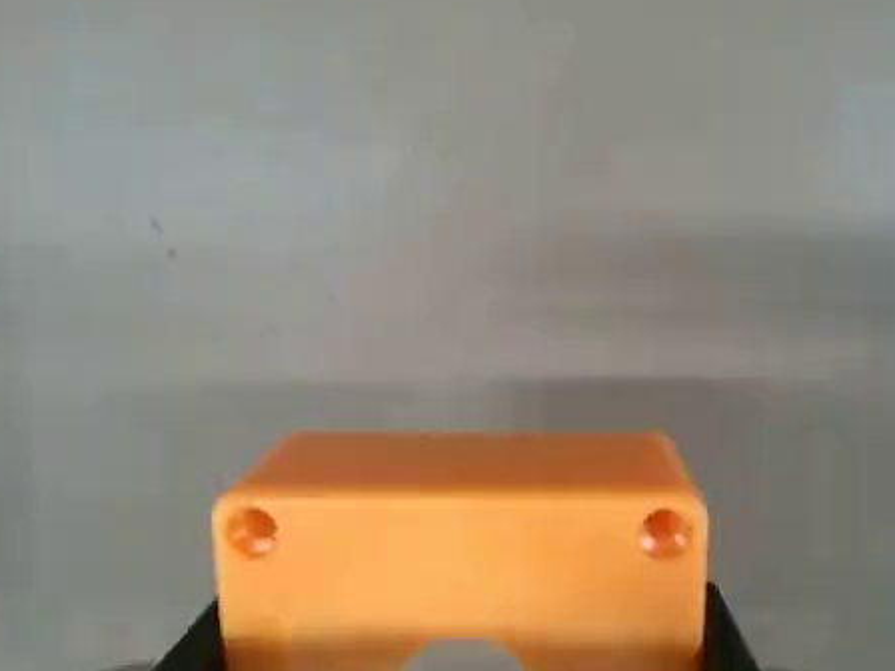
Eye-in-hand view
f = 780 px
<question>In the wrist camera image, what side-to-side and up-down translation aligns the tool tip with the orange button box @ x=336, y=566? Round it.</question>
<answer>About 1 in left and 1 in up.</answer>
